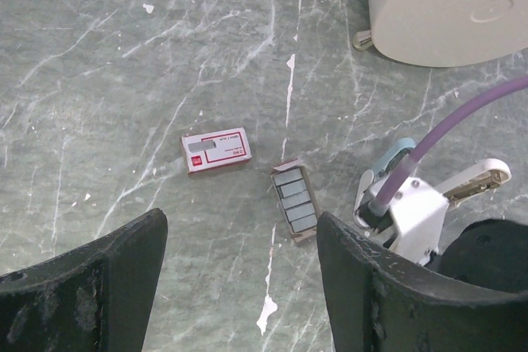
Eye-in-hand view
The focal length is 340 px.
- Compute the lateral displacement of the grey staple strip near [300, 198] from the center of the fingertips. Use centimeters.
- The lateral move that lines the hand up with the grey staple strip near [300, 198] is 5.7cm right.
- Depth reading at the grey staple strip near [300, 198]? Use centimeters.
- The grey staple strip near [300, 198] lies at roughly 38.7cm from the camera.
